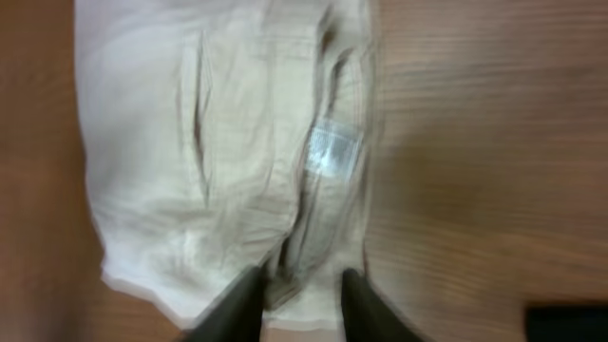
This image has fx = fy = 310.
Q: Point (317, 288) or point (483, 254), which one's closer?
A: Of the two, point (483, 254) and point (317, 288), the one nearest the camera is point (483, 254).
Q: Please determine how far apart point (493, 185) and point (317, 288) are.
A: Measured point to point, point (493, 185) and point (317, 288) are 17.5 centimeters apart.
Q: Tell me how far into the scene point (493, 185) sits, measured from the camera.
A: The camera depth at point (493, 185) is 22.9 centimeters.
